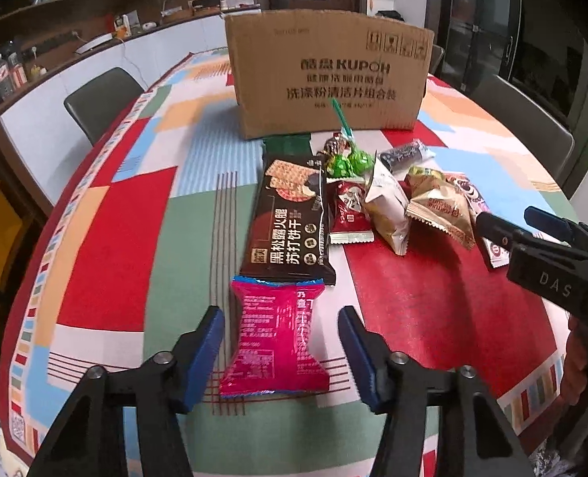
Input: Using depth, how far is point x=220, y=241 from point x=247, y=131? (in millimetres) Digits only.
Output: 143
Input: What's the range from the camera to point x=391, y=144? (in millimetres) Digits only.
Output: 269
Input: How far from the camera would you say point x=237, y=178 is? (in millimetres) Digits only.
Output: 229
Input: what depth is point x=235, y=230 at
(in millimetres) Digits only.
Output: 190
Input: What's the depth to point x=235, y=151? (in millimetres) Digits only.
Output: 259
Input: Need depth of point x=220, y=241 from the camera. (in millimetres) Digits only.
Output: 184
